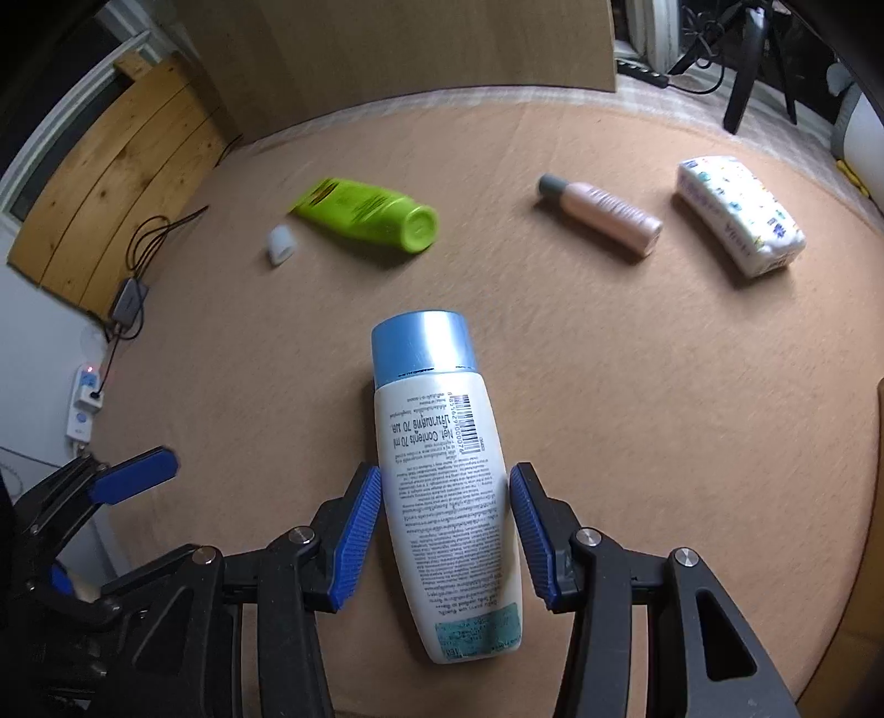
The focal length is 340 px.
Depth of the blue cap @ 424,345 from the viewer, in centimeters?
12.7 cm
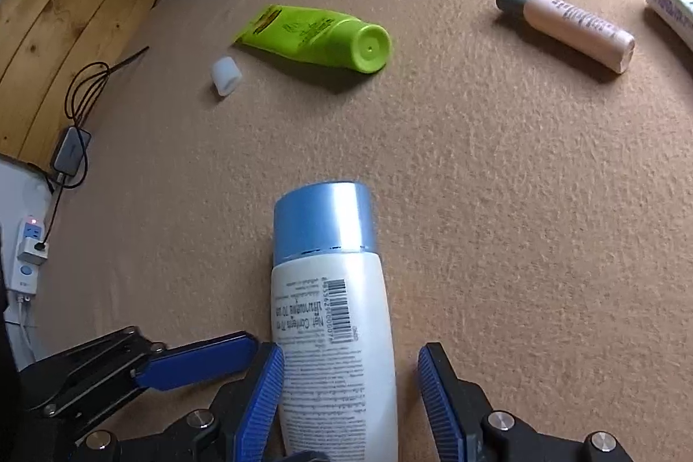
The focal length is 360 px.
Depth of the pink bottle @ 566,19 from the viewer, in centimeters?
10.8 cm
